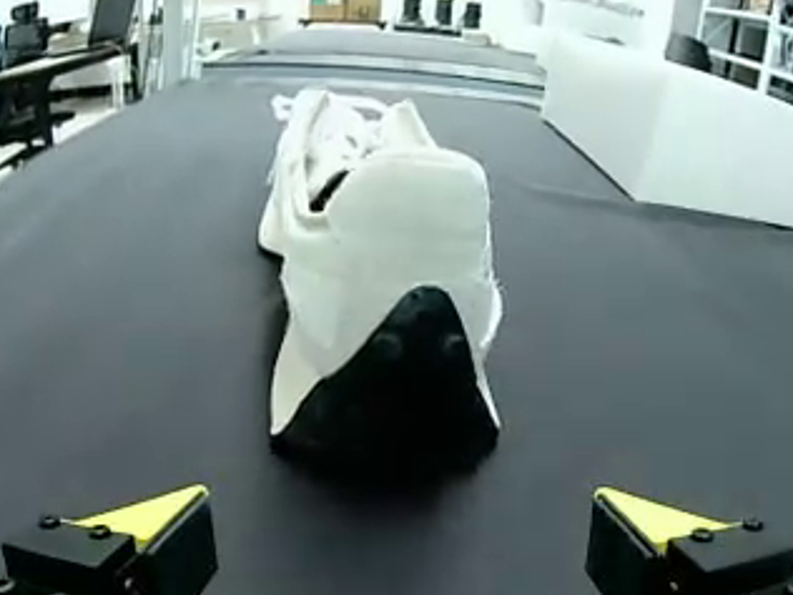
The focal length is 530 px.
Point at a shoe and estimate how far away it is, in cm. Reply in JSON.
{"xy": [375, 222], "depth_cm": 15.2}
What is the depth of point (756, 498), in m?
0.19
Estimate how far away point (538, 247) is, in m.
0.38
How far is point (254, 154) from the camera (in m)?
0.51
